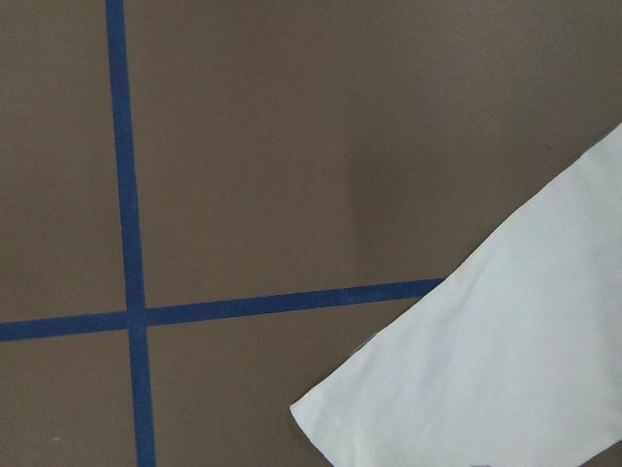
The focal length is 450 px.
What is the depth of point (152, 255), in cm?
25.0
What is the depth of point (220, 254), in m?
0.255
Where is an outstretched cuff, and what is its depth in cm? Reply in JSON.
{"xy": [485, 388], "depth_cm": 27.0}
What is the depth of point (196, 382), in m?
0.250
